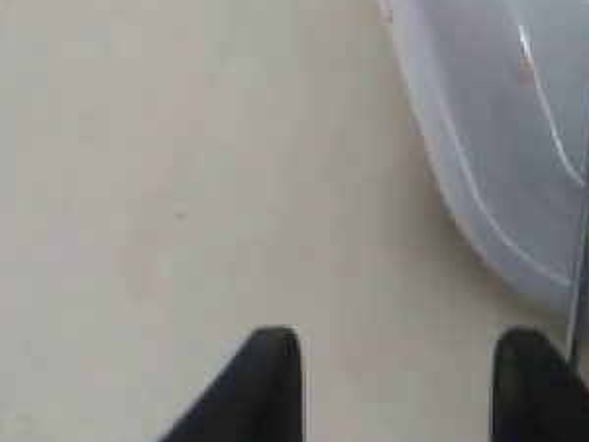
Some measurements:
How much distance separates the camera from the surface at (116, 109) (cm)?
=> 18.3 centimeters
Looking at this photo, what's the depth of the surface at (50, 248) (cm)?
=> 18.1 centimeters
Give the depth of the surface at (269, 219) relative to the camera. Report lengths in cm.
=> 16.9 centimeters
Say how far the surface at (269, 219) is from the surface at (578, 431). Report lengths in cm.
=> 8.7 centimeters
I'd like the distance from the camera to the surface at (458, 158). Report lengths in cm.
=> 15.1 centimeters
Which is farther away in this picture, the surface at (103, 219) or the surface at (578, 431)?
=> the surface at (103, 219)
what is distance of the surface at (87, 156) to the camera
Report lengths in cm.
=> 18.3 centimeters
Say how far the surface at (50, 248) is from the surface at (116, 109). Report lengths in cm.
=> 2.8 centimeters
